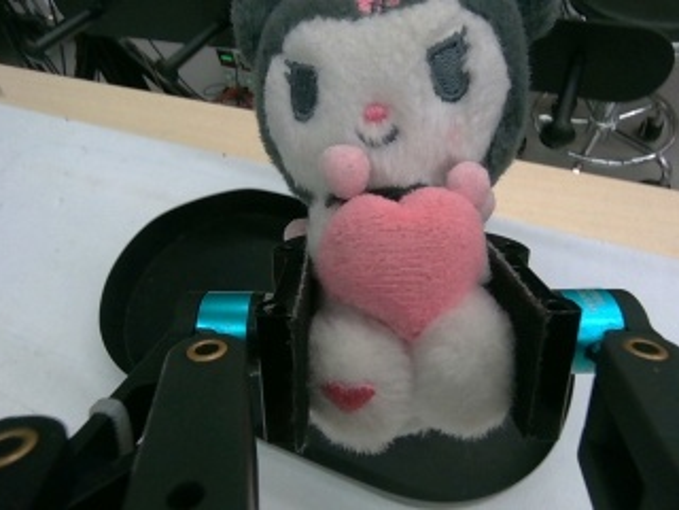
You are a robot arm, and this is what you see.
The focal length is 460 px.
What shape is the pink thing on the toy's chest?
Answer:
It is heart-shaped.
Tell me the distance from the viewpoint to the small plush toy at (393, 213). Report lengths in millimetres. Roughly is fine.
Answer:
79 mm.
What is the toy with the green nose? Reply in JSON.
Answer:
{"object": "plush toy", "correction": "its nose is pink, not green"}
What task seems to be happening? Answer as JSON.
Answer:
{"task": "gripping a plush toy over a black dish, to pick it up or put it down"}
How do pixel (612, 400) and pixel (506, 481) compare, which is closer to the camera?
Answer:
Pixel (612, 400).
